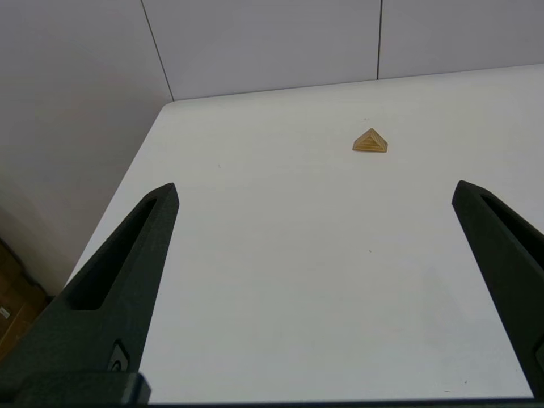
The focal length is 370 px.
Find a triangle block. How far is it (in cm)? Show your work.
Position in the image: (370, 142)
Opposite edges: (356, 139), (385, 140)
Span in the image = sqrt((385 - 356)^2 + (140 - 139)^2) = 29 px
Actual span ≈ 4.0 cm
Distance = focal length * actual span / span in the image = 370 * 4.0 / 29 = 51.0 cm
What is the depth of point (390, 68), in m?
0.693
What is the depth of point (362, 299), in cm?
33.6
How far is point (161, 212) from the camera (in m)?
0.103
